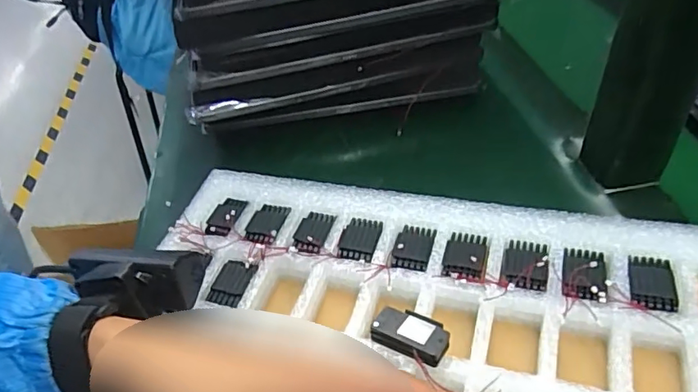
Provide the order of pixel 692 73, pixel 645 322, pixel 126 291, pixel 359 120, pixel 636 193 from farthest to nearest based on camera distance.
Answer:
pixel 359 120 > pixel 636 193 > pixel 692 73 > pixel 645 322 > pixel 126 291

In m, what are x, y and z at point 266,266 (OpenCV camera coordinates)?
(-0.055, 0.047, 0.350)

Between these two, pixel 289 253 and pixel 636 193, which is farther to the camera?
pixel 636 193

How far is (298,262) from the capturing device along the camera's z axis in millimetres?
352

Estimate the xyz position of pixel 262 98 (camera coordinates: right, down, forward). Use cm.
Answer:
(-7.3, -8.0, 45.4)

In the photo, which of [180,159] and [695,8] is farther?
[180,159]

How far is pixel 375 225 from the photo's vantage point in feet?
1.238

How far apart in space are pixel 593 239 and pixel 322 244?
0.555 feet

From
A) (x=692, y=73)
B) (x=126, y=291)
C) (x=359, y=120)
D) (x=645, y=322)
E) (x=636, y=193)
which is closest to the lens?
(x=126, y=291)

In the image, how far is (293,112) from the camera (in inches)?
18.92

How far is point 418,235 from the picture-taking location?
0.366 metres

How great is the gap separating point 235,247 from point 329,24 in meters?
0.187

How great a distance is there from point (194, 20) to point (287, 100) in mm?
98

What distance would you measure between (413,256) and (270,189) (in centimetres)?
12.7

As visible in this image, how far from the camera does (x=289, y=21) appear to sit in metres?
0.418

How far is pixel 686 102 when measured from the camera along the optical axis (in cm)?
34.9

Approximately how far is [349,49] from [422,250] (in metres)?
0.181

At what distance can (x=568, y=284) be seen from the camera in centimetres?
31.7

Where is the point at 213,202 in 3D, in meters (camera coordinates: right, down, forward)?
(-0.105, 0.005, 0.409)

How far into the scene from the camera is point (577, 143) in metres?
0.444

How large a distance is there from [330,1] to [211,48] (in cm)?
9.8

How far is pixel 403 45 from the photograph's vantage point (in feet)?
1.474

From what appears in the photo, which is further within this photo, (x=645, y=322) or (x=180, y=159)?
(x=180, y=159)
